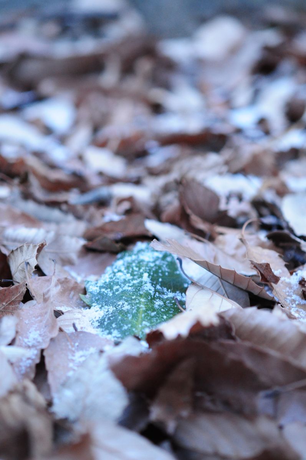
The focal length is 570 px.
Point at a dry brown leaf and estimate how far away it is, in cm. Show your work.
Location: (213, 267)
Opposite edges: (154, 239), (271, 297)
Size in the image = sqrt((271 - 154)^2 + (297 - 239)^2) = 131 px
Physical size: about 6.5 cm
Distance from the camera = focal length * physical size / size in the image = 570 * 6.5 / 131 = 28.3 cm
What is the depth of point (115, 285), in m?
0.297
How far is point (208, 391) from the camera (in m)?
0.232
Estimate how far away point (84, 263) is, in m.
0.322
